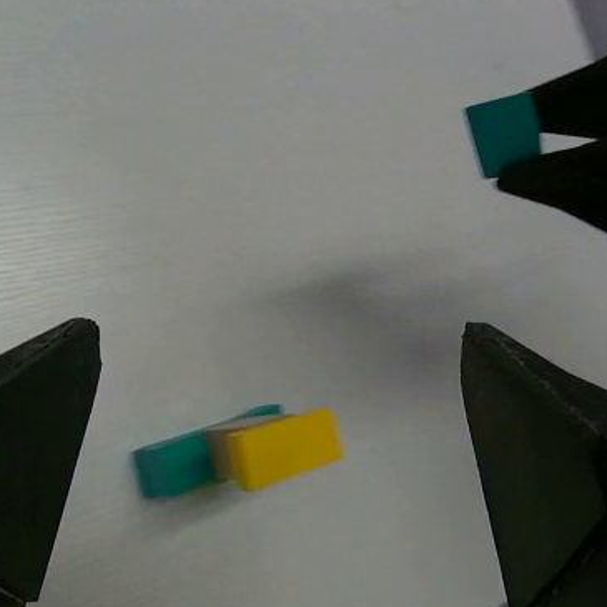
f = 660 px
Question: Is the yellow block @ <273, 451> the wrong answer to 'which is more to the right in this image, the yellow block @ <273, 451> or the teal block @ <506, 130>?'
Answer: yes

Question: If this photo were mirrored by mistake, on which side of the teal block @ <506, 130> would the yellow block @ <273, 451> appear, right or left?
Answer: right

